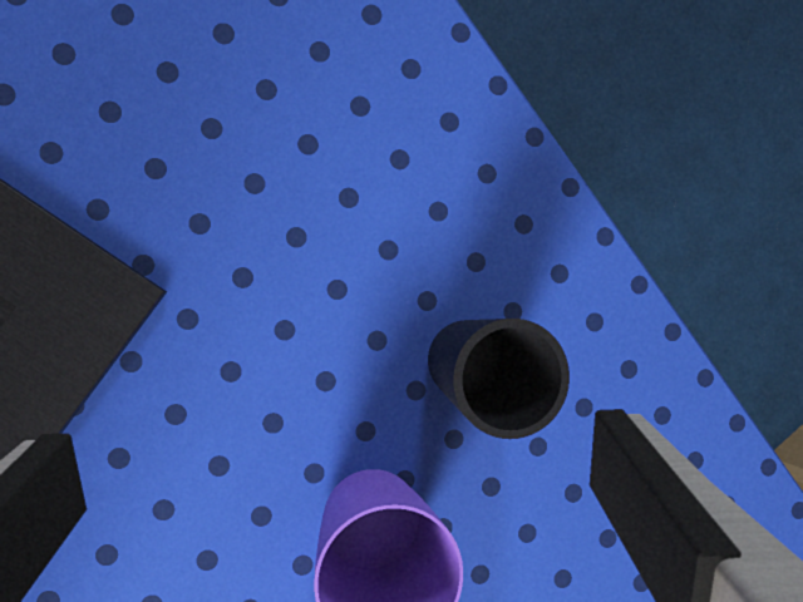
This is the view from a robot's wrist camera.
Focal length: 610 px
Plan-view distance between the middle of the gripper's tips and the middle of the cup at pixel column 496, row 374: 8.0 cm
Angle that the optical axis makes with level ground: 81°
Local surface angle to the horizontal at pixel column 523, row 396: 87°
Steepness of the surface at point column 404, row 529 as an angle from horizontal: 0°
